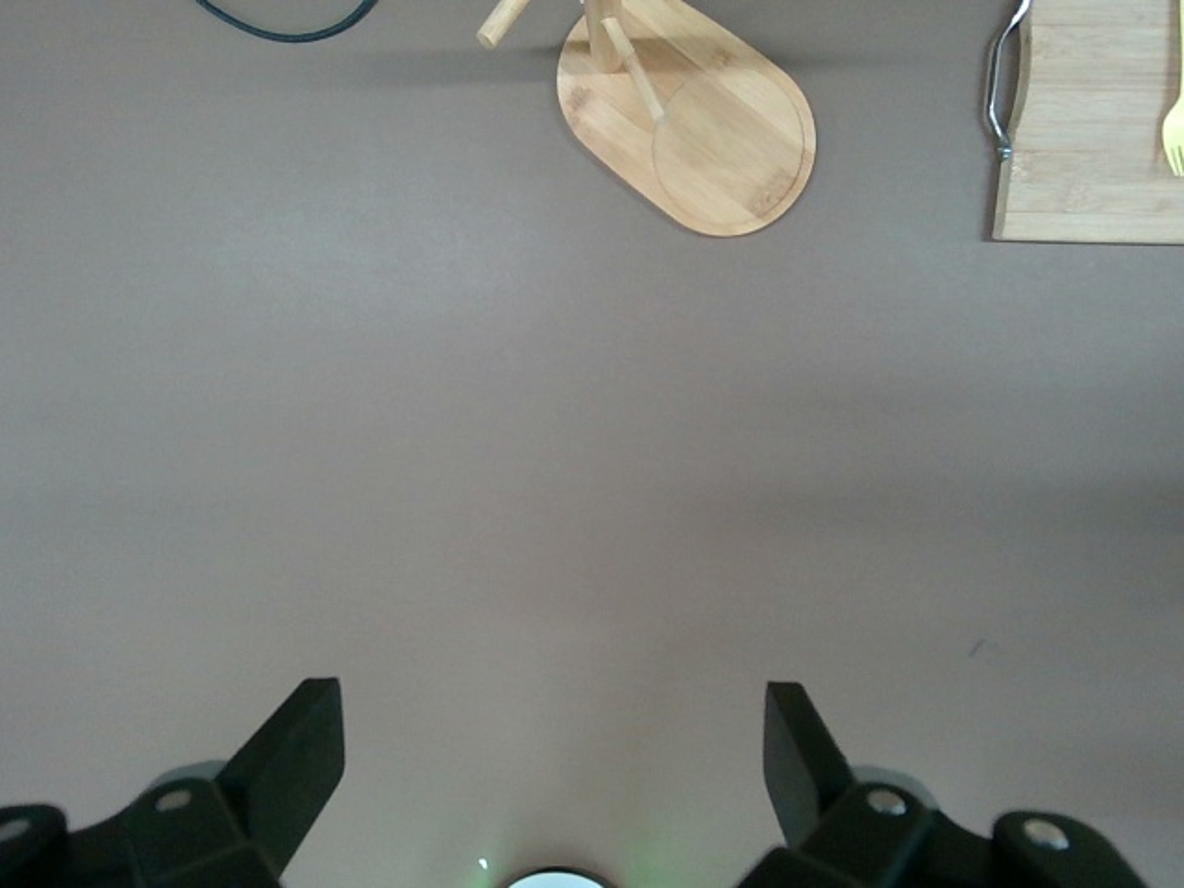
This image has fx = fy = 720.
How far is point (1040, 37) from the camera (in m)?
0.537
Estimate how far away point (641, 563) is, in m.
0.647
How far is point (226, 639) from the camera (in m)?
0.677
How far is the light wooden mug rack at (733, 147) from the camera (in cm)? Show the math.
Real size ≈ 13.5 cm
Edge pixels: (629, 181), (737, 38)
Size in pixels = √((737 - 629)² + (181 - 38)²) = 179 px
Distance = focal length · real size / size in pixels = 720 · 13.5 / 179 = 54.3 cm
